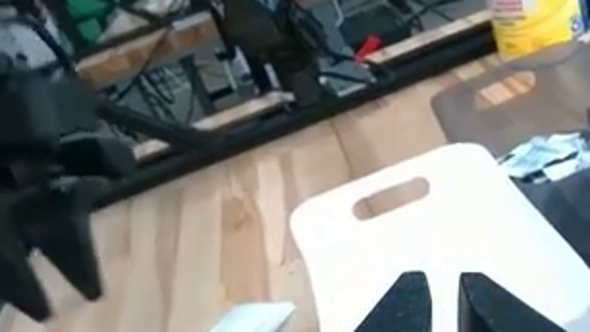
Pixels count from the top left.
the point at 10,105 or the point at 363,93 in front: point at 10,105
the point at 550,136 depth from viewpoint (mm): 540
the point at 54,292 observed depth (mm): 662
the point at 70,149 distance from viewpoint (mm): 441
